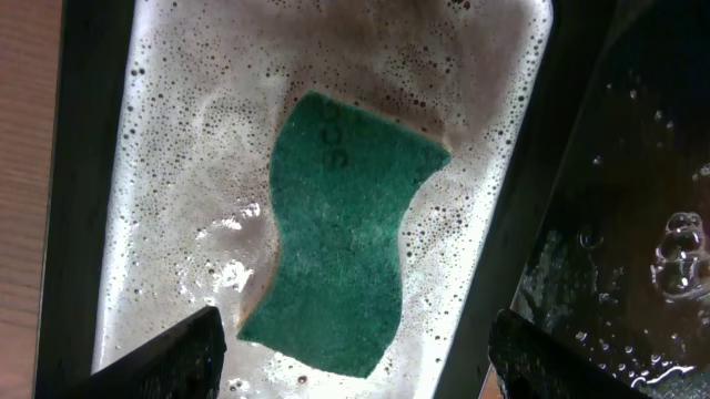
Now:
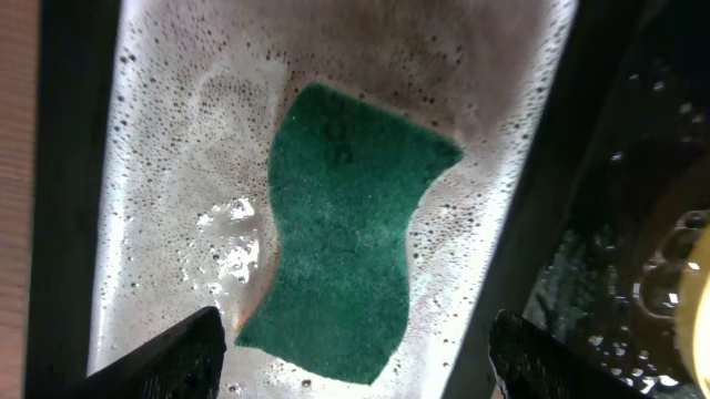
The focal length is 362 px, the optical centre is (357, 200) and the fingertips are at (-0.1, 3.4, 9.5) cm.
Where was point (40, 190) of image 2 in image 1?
[54, 194]
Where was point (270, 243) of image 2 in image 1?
[268, 244]
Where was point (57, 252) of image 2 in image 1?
[68, 252]
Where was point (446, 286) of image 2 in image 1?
[437, 285]
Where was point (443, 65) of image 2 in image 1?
[433, 73]
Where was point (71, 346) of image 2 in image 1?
[78, 343]
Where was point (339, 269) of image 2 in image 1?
[335, 266]
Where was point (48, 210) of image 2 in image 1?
[61, 212]
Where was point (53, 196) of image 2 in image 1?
[66, 199]
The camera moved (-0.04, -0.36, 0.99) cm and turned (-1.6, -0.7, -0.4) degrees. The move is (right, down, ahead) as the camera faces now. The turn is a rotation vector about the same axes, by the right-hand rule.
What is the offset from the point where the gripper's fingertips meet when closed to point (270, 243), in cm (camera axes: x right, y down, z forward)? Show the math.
Match in image 1: (268, 244)
Lens distortion: small
Without the rotation = (268, 244) rotated by (1.6, 0.7, 0.4) degrees = (273, 233)
Parallax in y = 233 - 243 = -10 px
Pixels from centre = 233 - 200 = 33 px
Depth = (focal length × move down - pixels from centre × move ahead) / parallax = (362 × (-0.36) - 33 × 0.99) / (-10) = (-130.32 - 32.67) / (-10) = -162.99 / (-10) = 16.3 cm
Right of the camera = (x - centre x) × depth / focal length = (270 - 357) × 16.3 / 362 = -3.9 cm
Down from the camera = (y - centre y) × depth / focal length = (243 - 200) × 16.3 / 362 = 1.9 cm
From the fingertips = (right, down, depth) - fingertips = (-3.9, 1.9, 16.3) - (-0.1, 3.4, 9.5) = (-3.8, -1.5, 6.8) cm
Between the fingers? no
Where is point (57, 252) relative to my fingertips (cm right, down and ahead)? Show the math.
Match in image 1: (68, 252)
Lens distortion: small
Without the rotation = (68, 252) rotated by (1.6, 0.7, 0.4) degrees = (76, 239)
Parallax in x = 76 - 57 = 19 px
Pixels from centre = 76 - 357 = -281 px
Depth = (focal length × move right - pixels from centre × move ahead) / parallax = (362 × (-0.04) - (-281) × 0.99) / 19 = (-14.48 - (-278.19)) / 19 = 263.71 / 19 = 13.9 cm
Right of the camera ≈ -11.7 cm
Down from the camera ≈ 2.0 cm
From the fingertips = (right, down, depth) - fingertips = (-11.7, 2.0, 13.9) - (-0.1, 3.4, 9.5) = (-11.6, -1.4, 4.4) cm
Between the fingers? no
